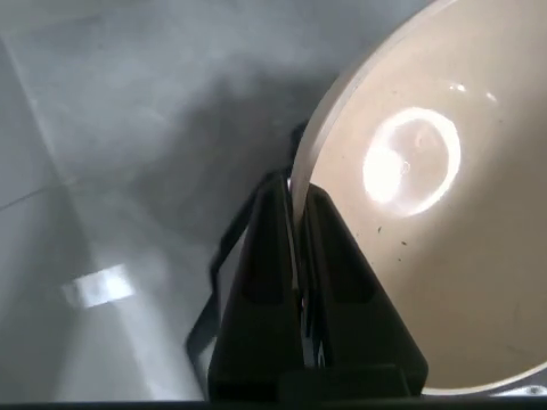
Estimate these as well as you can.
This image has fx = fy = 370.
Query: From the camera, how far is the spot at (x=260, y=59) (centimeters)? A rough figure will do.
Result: 62 centimeters
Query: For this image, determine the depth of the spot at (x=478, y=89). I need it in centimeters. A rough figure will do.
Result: 18 centimeters
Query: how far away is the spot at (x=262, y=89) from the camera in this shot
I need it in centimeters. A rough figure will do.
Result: 64 centimeters
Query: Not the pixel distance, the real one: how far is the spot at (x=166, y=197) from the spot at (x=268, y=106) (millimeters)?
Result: 242 millimeters
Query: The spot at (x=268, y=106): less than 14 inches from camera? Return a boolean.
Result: False
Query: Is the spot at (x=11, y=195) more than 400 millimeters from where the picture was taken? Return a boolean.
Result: True
